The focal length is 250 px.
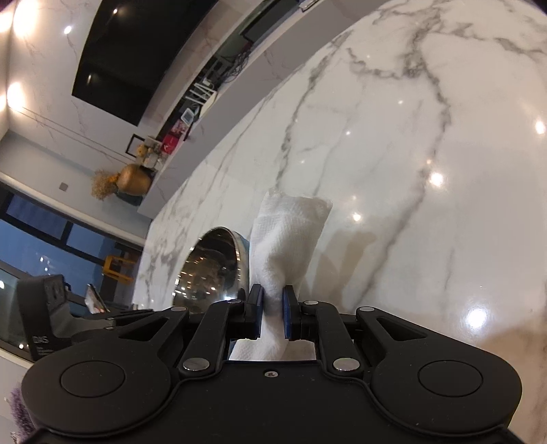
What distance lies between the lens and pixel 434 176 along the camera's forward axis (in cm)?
15.3

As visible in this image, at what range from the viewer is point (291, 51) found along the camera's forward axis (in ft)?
3.529

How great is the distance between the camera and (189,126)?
172.5 centimetres

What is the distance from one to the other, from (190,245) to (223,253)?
26.7 centimetres

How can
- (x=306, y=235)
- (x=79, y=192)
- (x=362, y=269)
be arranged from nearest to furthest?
(x=306, y=235) → (x=362, y=269) → (x=79, y=192)

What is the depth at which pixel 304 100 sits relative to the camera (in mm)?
335

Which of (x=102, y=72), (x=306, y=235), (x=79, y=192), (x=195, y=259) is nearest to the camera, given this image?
(x=306, y=235)

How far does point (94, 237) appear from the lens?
2.982 m

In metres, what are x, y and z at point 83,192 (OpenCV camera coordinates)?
(-1.987, -0.405, 2.143)

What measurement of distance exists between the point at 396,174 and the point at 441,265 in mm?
82

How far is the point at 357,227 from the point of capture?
19.4 centimetres

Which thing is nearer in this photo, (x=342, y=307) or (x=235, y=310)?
(x=235, y=310)

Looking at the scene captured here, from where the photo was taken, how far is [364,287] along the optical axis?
0.169 metres

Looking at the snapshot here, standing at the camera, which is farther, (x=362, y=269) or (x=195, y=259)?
(x=195, y=259)

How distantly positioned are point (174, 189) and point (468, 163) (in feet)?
7.264

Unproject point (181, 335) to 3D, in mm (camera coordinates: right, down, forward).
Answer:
(-30, 35, 76)

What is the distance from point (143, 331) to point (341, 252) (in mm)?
159

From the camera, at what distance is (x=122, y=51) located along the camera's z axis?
1118 millimetres

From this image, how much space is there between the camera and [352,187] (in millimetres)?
212

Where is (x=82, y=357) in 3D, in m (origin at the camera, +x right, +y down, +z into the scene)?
(-0.050, 0.033, 0.048)

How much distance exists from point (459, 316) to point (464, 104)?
15.9 cm

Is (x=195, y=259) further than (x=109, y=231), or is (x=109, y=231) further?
(x=109, y=231)

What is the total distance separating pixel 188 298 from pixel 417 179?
219 millimetres
